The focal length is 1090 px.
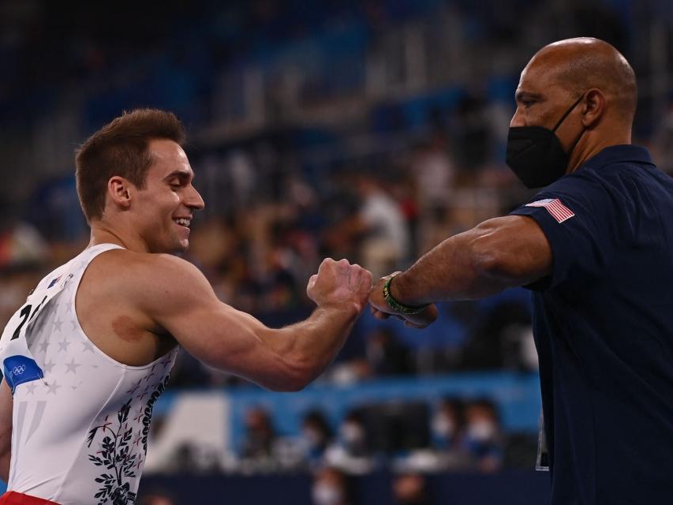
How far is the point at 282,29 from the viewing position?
22224mm

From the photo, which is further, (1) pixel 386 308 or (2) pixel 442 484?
(2) pixel 442 484

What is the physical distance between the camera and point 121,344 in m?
3.59

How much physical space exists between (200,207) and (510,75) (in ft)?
38.4

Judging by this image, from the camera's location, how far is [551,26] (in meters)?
14.3

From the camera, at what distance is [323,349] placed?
3801 mm

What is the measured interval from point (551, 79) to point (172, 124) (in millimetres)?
1378

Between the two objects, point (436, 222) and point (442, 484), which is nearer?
point (442, 484)

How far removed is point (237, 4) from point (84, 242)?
806 cm

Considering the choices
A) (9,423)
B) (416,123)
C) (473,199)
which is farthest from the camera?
(416,123)

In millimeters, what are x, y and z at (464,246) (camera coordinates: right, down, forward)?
(396, -18, 3361)

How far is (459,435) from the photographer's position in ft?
31.3

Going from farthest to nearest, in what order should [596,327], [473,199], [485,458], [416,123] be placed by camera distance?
1. [416,123]
2. [473,199]
3. [485,458]
4. [596,327]

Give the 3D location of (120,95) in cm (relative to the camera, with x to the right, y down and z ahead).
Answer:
(-479, -349, 2410)

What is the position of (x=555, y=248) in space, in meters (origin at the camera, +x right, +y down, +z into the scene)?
(0.65, -0.01, 3.22)

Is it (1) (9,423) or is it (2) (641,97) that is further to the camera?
(2) (641,97)

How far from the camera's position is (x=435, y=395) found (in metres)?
10.1

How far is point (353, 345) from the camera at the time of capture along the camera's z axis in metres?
11.7

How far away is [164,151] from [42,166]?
20.4m

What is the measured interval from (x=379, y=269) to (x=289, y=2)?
39.8 feet

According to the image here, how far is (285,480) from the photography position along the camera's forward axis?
8.73 m

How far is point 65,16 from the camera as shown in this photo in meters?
27.1

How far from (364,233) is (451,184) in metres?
1.53
